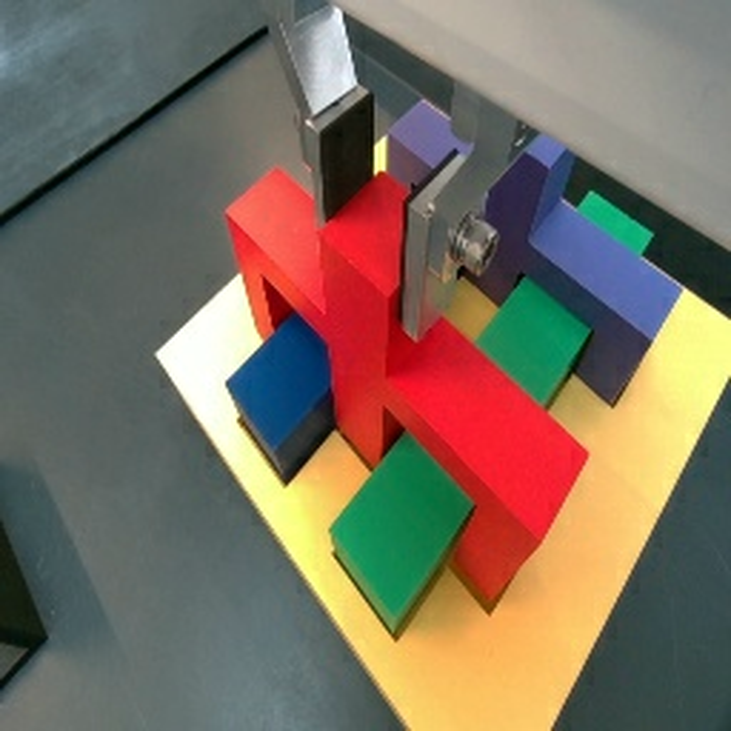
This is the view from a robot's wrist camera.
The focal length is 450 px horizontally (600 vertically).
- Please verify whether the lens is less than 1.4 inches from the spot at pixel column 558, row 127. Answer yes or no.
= No.
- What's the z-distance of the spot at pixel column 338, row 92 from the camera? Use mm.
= 132
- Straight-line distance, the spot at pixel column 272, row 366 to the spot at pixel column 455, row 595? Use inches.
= 4.4
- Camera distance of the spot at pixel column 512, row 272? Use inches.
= 9.1
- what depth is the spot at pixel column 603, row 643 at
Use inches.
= 9.1
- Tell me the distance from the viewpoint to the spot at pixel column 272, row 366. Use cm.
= 20.7
